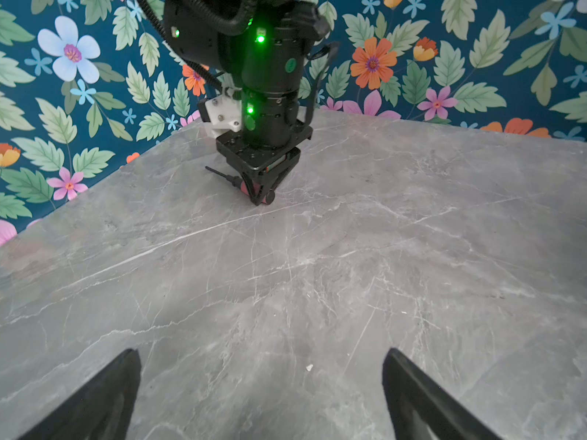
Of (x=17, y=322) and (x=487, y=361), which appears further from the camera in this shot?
(x=17, y=322)

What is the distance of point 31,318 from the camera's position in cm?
24.3

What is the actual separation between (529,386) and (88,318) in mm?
398

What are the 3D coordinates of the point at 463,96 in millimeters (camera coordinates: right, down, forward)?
(302, -209, 490)

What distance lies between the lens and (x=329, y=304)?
25.0 centimetres

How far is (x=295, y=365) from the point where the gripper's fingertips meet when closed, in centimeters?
13.7

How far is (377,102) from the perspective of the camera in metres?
0.557

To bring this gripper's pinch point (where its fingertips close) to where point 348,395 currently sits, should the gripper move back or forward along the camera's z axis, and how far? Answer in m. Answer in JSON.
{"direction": "forward", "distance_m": 0.106}

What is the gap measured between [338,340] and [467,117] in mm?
484

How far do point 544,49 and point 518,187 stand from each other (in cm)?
23.3

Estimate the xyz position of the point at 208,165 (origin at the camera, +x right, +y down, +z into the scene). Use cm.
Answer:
(-16.2, -9.4, 44.4)

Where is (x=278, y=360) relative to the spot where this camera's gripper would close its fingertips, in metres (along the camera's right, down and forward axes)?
(-0.002, 0.064, 0.123)

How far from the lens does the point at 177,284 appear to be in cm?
27.0

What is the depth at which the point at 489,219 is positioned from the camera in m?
0.319

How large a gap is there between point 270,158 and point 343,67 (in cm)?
39.6

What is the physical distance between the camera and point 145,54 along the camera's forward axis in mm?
455

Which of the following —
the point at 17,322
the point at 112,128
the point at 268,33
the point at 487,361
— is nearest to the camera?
the point at 268,33

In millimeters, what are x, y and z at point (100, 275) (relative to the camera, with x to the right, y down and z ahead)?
(-245, 65, 283)

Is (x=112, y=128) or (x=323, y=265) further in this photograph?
(x=112, y=128)

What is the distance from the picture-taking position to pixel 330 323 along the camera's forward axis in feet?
0.779

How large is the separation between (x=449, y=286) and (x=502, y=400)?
0.289 ft

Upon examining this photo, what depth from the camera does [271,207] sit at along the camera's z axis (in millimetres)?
353

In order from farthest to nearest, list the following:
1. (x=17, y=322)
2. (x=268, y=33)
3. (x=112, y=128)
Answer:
1. (x=112, y=128)
2. (x=17, y=322)
3. (x=268, y=33)

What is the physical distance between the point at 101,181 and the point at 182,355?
1.286 feet

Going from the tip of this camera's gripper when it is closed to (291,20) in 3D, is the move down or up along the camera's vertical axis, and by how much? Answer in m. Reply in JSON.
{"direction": "up", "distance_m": 0.194}

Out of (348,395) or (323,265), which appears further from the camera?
(323,265)

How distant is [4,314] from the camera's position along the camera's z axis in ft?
0.812
